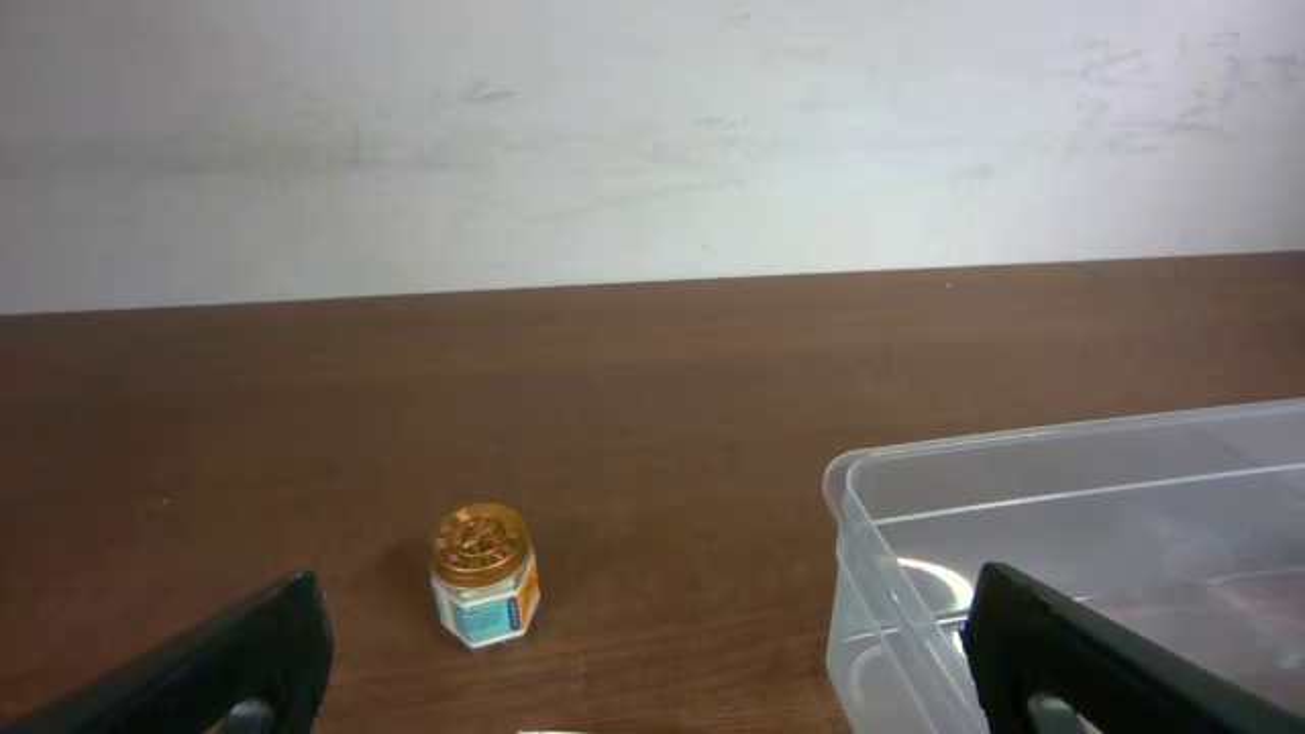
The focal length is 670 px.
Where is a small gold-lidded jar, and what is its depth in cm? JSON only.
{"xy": [482, 551], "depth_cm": 26.6}
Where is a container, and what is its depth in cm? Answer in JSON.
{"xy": [1138, 508], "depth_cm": 28.0}
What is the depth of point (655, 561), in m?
0.331
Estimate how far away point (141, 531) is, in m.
0.347
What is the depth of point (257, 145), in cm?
54.0
